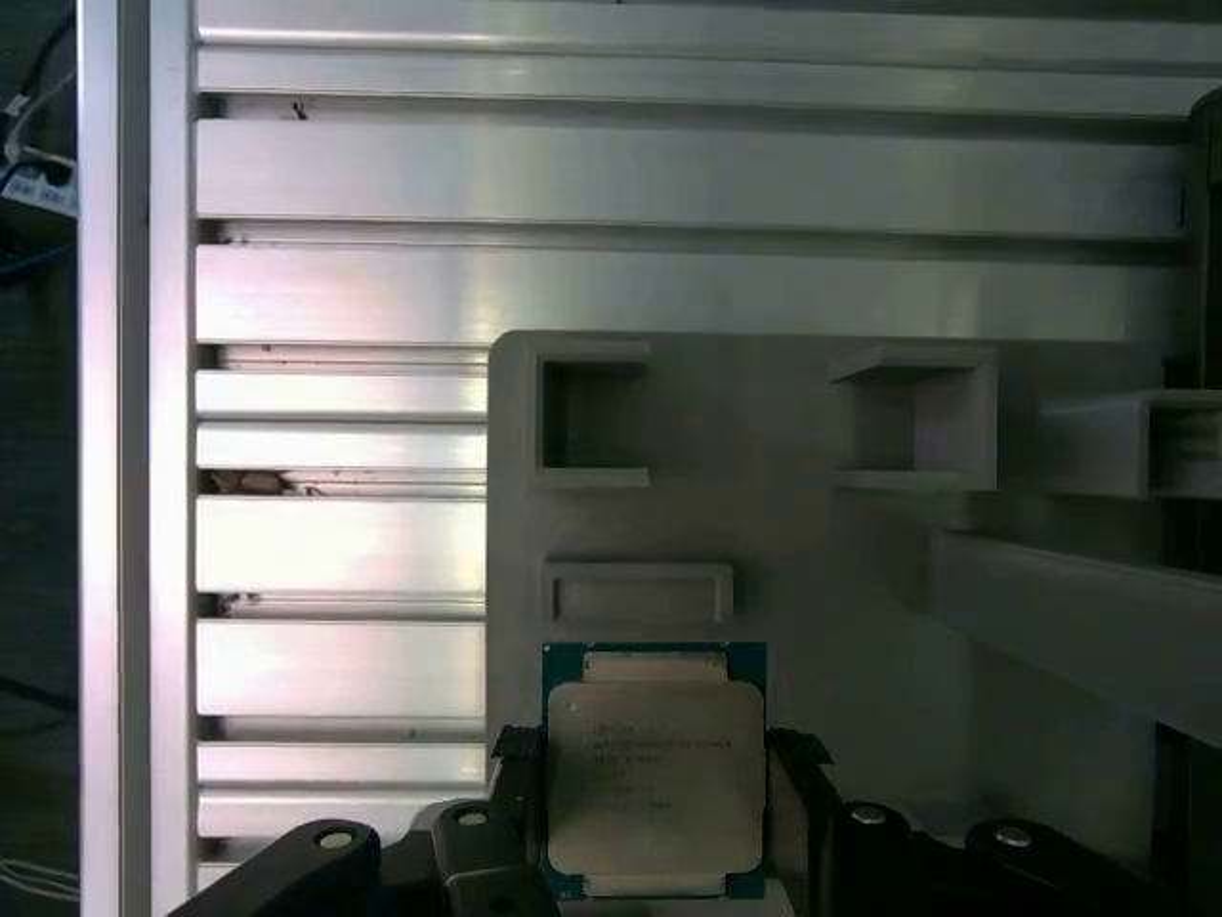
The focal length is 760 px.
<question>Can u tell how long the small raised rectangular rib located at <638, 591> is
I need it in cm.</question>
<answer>about 5.7 cm</answer>
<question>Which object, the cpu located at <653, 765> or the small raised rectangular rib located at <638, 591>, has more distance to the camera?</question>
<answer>the small raised rectangular rib</answer>
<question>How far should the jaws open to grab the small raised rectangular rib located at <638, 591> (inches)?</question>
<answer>about 0.8 in</answer>
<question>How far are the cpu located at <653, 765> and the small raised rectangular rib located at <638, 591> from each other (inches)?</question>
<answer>about 3.5 in</answer>
